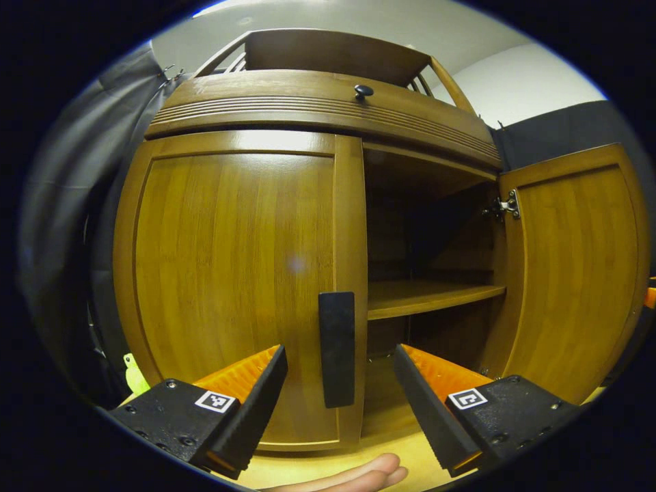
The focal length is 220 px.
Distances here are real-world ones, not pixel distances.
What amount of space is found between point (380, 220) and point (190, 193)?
50.2 cm

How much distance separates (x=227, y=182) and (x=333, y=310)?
175 millimetres

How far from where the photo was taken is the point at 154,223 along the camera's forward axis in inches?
6.70

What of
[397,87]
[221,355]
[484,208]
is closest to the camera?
[221,355]

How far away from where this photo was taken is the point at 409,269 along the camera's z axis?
61.7 cm

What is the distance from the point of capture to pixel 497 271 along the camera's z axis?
0.329 m

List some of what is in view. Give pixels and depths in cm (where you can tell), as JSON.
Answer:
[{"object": "small knob", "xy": [363, 90], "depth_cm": 22.2}, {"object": "bare shelf", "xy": [428, 297]}, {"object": "dark upright handle", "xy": [337, 348], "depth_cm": 19.3}, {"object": "wooden shoe cabinet", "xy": [312, 109], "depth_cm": 22.0}]

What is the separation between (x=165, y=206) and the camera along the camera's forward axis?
17.5 centimetres

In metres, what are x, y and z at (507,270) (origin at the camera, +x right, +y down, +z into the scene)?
(0.329, 0.050, 0.300)

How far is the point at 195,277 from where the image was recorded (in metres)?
0.181

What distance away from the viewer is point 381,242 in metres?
0.600

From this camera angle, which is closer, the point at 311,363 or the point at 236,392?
the point at 236,392

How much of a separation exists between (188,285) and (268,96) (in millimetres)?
269

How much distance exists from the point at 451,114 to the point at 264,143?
1.102 feet

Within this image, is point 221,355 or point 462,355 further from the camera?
point 462,355

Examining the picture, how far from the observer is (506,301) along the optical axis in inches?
11.58

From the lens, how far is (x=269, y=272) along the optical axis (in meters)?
0.200

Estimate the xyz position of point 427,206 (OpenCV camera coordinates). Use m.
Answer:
(0.274, -0.127, 0.553)
